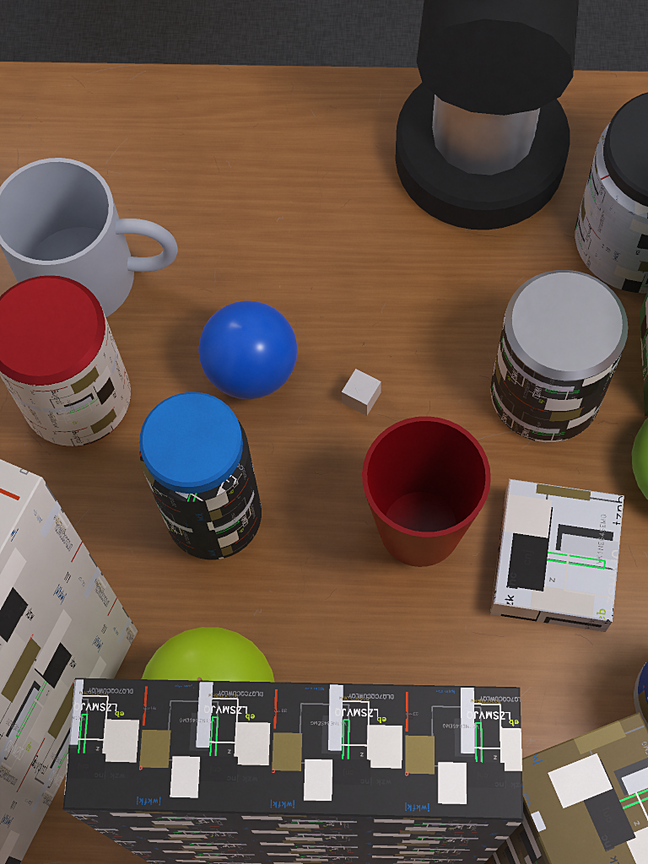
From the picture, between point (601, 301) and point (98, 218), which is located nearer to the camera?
point (601, 301)

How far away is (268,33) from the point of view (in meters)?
2.050

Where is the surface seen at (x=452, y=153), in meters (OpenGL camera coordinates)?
(0.088, 0.190, -0.963)

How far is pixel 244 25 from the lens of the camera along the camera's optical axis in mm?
2056

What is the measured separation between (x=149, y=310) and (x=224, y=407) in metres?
0.205

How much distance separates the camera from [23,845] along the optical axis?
2.734ft

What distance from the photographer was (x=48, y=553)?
0.676 meters

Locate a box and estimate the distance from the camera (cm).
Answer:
[296, 770], 58.5 cm

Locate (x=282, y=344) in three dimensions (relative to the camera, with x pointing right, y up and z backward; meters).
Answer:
(-0.027, 0.056, -0.907)

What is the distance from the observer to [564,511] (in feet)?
2.911

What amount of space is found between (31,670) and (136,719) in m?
0.144

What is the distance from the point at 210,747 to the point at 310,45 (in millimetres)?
1608

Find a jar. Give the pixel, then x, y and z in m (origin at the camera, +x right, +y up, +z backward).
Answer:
[201, 474], at (-0.068, -0.024, -0.783)

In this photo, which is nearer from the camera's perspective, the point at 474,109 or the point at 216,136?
the point at 474,109

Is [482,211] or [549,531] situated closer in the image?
[549,531]

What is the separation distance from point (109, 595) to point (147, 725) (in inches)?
8.49

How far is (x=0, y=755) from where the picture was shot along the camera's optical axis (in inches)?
28.58

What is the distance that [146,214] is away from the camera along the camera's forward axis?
39.66 inches

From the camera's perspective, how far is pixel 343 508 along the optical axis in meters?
0.922
